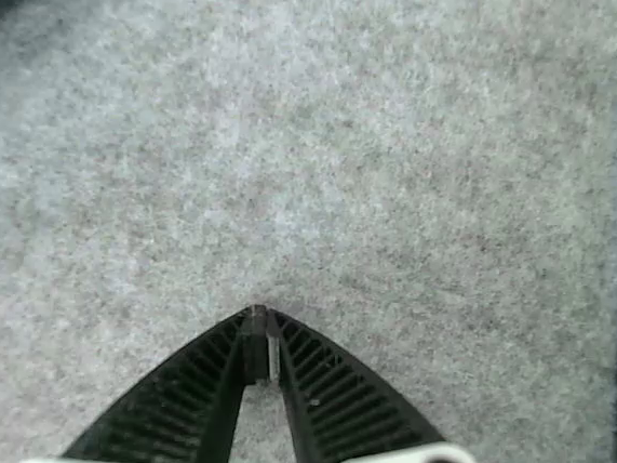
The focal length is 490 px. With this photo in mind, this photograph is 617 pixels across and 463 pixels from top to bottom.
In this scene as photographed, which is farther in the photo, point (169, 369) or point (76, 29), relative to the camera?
point (76, 29)

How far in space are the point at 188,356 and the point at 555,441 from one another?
0.102 m

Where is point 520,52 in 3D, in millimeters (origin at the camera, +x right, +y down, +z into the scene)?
(55, -46, 131)

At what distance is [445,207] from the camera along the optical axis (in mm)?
130

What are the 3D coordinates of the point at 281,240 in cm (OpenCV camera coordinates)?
(-0.7, 0.2, 12.6)

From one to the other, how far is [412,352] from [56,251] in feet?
0.310

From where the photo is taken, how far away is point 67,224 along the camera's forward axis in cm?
12.1

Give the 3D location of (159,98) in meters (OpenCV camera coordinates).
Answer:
(-0.037, -0.033, 0.123)

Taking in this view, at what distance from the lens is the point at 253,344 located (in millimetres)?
107

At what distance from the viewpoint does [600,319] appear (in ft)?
0.443

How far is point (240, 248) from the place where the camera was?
12.5cm

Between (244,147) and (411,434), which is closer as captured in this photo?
(411,434)

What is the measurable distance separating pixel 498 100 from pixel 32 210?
0.122 m

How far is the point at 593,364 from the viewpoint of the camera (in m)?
0.135

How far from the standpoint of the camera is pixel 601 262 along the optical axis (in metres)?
0.135

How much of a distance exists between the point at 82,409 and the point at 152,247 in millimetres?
44

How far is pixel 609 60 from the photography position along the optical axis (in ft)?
0.439

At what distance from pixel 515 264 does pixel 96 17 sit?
0.124 meters

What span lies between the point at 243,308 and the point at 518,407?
0.078m

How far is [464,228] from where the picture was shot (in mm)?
131

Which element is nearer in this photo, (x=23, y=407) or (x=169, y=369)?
(x=169, y=369)
